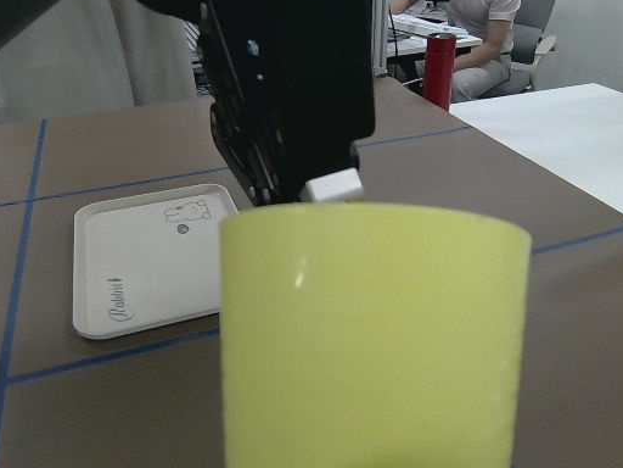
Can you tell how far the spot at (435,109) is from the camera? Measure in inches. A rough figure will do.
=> Maybe 47 in.
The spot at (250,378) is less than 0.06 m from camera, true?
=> no
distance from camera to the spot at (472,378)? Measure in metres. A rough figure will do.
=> Estimated at 0.12 m.
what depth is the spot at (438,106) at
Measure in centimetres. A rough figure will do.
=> It's roughly 128 cm from the lens.
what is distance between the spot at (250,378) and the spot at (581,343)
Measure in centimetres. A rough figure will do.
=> ~54 cm
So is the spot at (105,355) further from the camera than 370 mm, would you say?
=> yes
